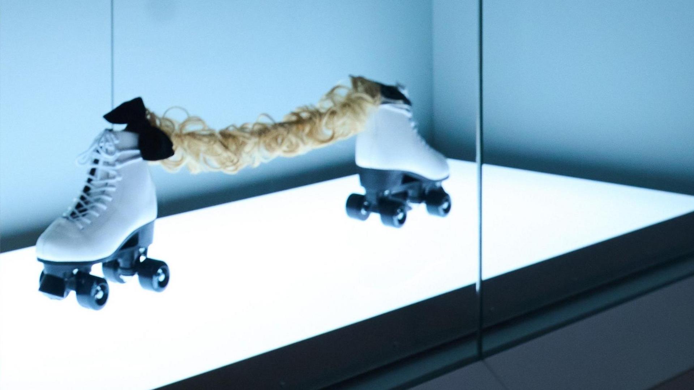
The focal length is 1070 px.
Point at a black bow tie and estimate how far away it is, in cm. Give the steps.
Position in the image: (144, 128)
Opposite edges: (119, 105), (168, 157)
Apparent size = √((168 - 119)² + (157 - 105)²) = 71 px
Real size ≈ 10.2 cm
Distance = focal length · real size / apparent size = 1070 · 10.2 / 71 = 153.7 cm
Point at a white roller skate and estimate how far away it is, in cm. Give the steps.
Position in the image: (105, 222)
Opposite edges: (80, 304), (140, 100)
Apparent size = √((140 - 80)² + (304 - 100)²) = 213 px
Real size ≈ 32.0 cm
Distance = focal length · real size / apparent size = 1070 · 32.0 / 213 = 160.8 cm
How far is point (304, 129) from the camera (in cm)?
174.7
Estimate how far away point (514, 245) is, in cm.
220.4
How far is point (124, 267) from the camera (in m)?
1.65
